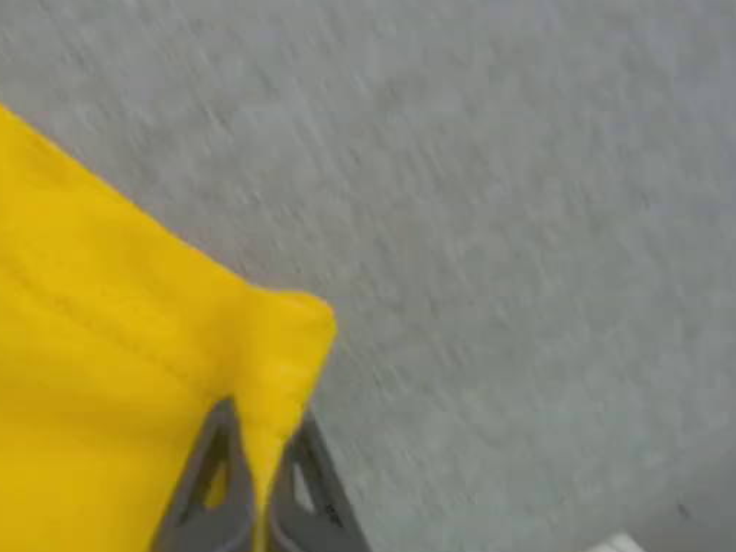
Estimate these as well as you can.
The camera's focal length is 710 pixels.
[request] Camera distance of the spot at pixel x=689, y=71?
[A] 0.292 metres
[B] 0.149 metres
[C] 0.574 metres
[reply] [B]
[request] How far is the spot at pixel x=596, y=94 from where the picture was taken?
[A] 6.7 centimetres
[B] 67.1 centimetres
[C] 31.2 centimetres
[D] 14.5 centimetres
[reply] [D]
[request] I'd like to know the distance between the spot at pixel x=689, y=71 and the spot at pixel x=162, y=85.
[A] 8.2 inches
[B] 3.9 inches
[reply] [B]
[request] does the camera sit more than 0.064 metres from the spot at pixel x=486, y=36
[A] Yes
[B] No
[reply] [A]
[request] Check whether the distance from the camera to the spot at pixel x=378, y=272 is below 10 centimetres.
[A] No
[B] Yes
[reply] [A]
